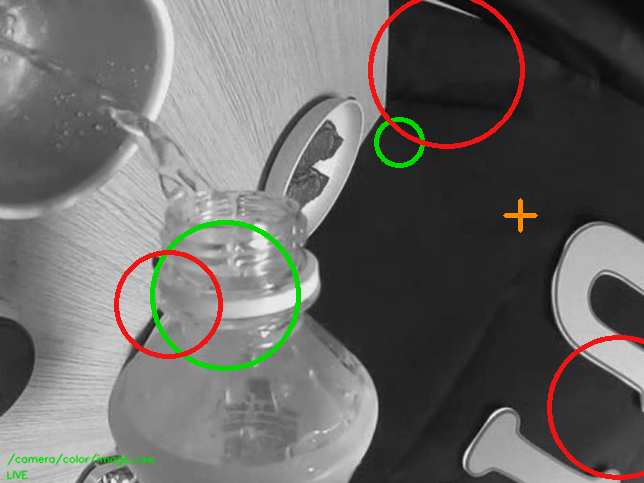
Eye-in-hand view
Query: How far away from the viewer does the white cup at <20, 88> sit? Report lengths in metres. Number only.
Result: 0.143
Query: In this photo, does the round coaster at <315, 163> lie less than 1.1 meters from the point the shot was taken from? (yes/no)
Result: Yes
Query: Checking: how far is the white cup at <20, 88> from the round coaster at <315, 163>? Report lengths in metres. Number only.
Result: 0.398
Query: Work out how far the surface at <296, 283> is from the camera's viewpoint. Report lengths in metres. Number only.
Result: 0.082
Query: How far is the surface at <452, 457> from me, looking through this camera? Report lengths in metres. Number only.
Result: 0.562
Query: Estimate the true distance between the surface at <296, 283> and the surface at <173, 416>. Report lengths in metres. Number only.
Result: 0.039
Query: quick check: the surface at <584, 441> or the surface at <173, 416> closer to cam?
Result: surface at <173, 416>
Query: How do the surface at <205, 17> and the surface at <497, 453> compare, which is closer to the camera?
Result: surface at <205, 17>
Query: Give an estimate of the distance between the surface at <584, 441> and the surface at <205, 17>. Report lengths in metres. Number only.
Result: 0.753
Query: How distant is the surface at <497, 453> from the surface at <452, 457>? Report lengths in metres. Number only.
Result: 0.069
